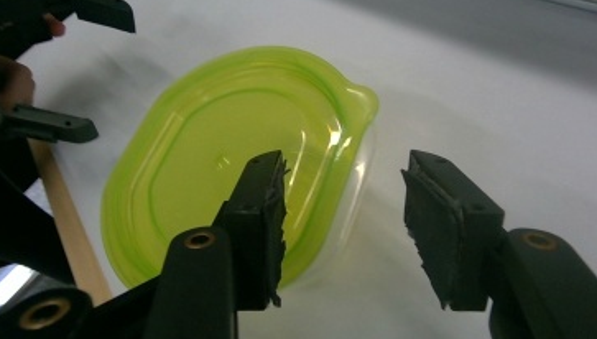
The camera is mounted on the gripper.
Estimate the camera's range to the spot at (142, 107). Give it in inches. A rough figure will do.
about 11 in

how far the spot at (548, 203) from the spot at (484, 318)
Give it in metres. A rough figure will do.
about 0.05 m

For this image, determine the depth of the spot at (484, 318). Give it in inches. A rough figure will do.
about 5 in

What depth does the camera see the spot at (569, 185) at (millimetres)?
about 136 mm

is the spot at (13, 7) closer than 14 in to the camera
yes

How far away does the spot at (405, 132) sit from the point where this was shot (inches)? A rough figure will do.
about 7 in

